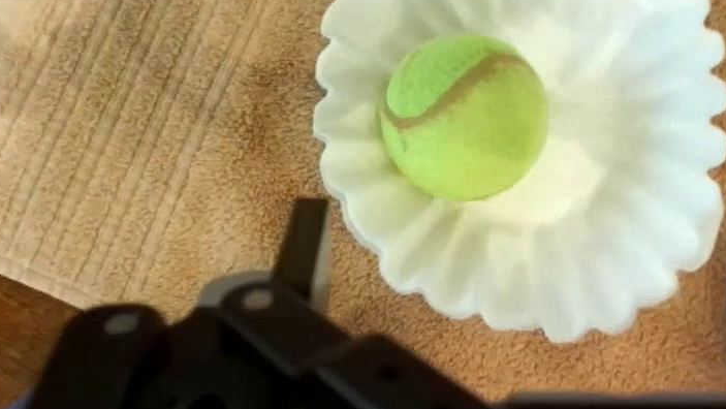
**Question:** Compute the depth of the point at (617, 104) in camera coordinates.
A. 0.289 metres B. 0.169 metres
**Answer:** A.

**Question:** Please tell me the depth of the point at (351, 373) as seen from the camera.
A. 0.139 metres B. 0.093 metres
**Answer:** B.

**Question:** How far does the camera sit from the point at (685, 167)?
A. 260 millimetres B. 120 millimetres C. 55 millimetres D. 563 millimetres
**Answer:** A.

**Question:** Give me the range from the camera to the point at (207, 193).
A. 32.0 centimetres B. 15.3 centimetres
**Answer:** A.

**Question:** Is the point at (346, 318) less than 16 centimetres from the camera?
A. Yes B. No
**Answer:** B.

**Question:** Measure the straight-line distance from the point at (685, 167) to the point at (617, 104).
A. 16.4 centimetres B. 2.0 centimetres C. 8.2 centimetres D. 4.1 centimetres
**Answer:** D.

